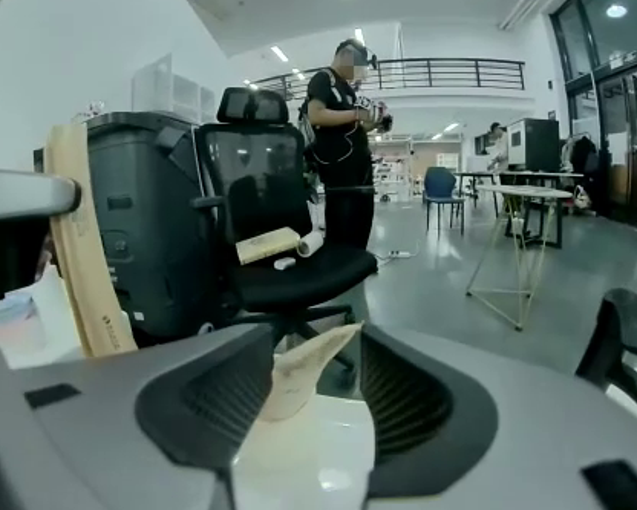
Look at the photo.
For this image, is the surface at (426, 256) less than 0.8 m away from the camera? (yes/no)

No

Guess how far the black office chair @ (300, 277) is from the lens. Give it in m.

It's 0.71 m away.

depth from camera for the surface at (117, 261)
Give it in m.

That's 0.72 m.

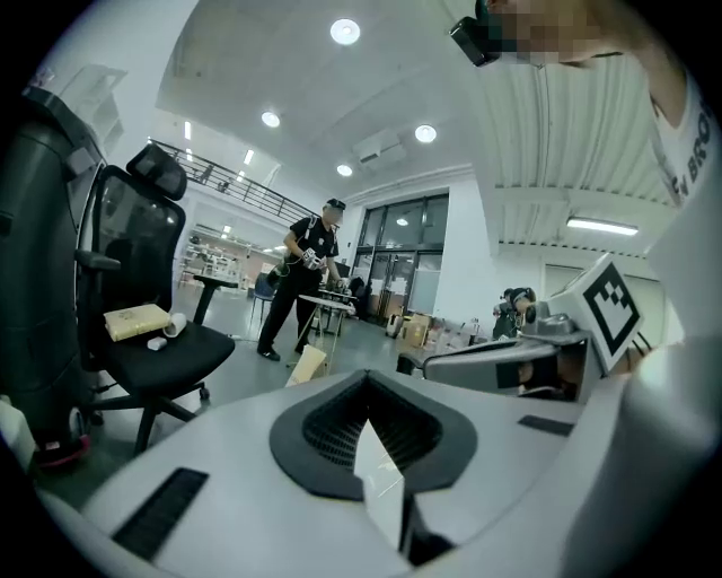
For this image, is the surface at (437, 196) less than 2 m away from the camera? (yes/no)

No

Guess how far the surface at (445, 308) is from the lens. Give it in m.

It's 3.68 m away.

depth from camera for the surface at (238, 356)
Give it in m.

That's 1.27 m.

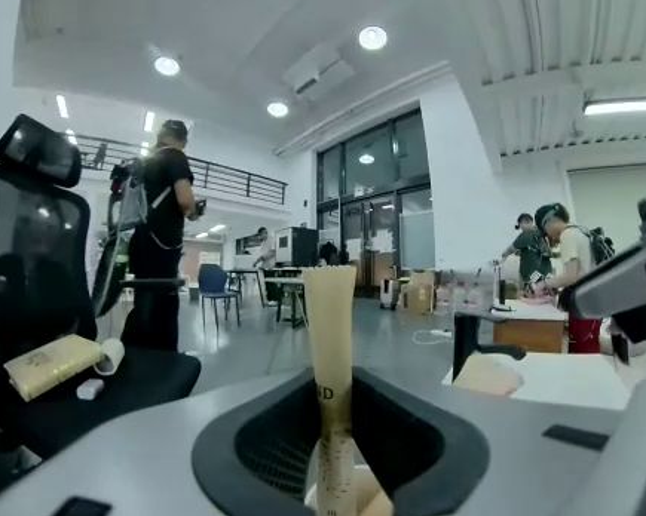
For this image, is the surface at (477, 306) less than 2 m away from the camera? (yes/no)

No

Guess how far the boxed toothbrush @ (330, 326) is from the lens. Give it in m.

It's 0.08 m away.

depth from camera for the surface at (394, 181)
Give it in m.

That's 4.72 m.

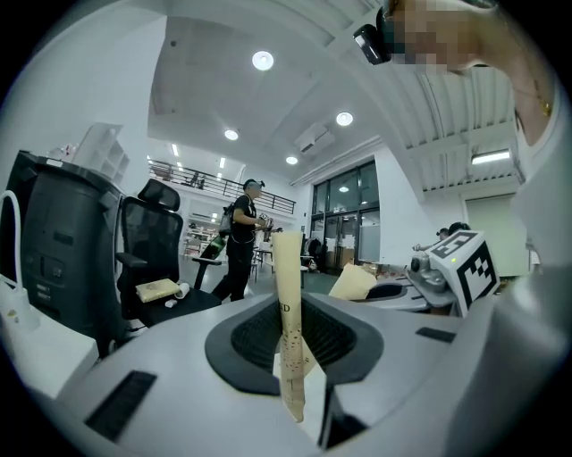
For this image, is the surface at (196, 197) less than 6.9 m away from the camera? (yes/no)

Yes

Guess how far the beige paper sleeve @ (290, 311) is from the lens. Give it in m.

It's 0.09 m away.

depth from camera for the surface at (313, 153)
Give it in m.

That's 5.25 m.

